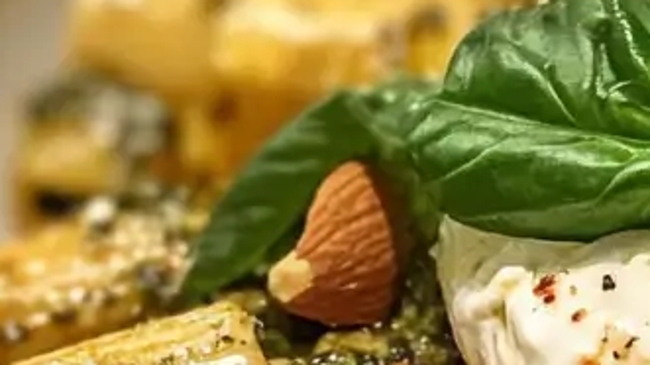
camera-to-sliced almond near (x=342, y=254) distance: 16 inches
